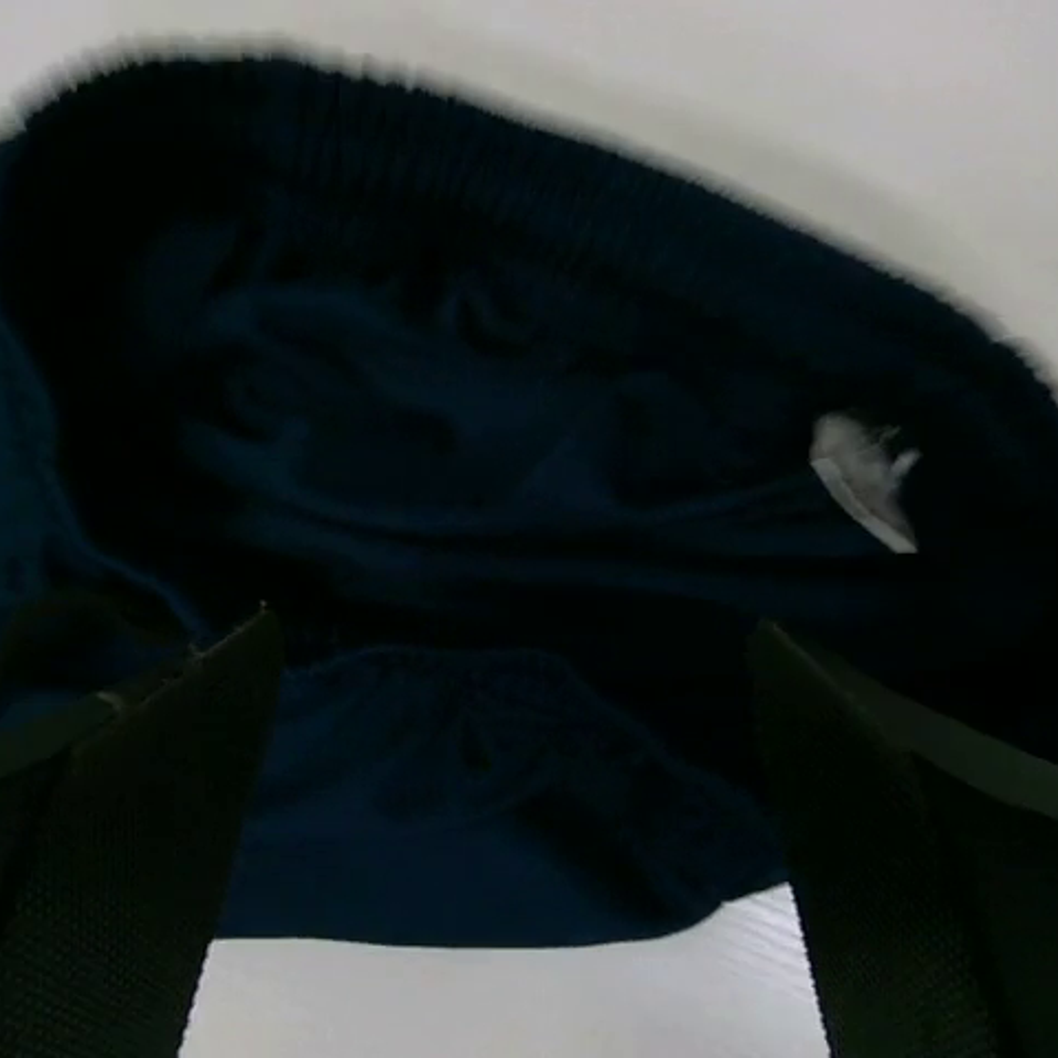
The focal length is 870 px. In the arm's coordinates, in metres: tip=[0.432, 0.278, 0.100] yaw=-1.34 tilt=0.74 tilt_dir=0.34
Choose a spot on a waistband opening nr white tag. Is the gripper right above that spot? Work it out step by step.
Waistband opening nr white tag: at (862, 479)
Where the gripper would land: (554, 560)
Gap right in the image ≈ 0.076 m
Gap up in the image ≈ 0.021 m
Image right, in the arm's axes = (cos(yaw), sin(yaw)) = (cos(-1.34), sin(-1.34)) = (0.229, -0.973)
Image up, in the arm's axes = (-sin(yaw), cos(yaw)) = (0.973, 0.229)
Move = gap right × image right + gap up × image up = 0.076 × (0.229, -0.973) + 0.021 × (0.973, 0.229) = (0.038, -0.069) m
Target = tip + move = (0.432, 0.278) + (0.038, -0.069) = (0.470, 0.209) m
Length of the move = √(0.038² + (-0.069)²) = 0.079 m
Lined up (within 0.02 m)? 0.079 ≥ 0.02, so no
